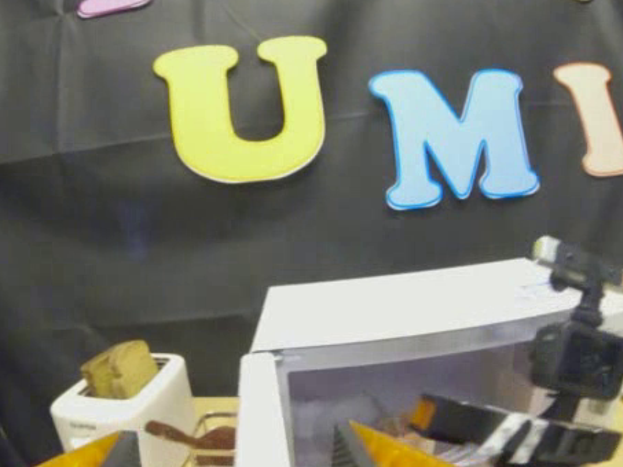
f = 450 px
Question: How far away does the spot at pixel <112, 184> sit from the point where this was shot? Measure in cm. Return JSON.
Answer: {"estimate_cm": 76.7}

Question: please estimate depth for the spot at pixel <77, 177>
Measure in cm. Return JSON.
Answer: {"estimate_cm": 75.4}

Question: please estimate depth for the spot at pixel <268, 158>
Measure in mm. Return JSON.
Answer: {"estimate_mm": 826}

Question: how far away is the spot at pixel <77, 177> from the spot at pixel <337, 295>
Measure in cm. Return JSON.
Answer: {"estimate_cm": 55.4}

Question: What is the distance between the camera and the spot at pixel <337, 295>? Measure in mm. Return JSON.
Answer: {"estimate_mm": 597}

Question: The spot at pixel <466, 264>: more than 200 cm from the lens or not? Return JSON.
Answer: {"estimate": false}

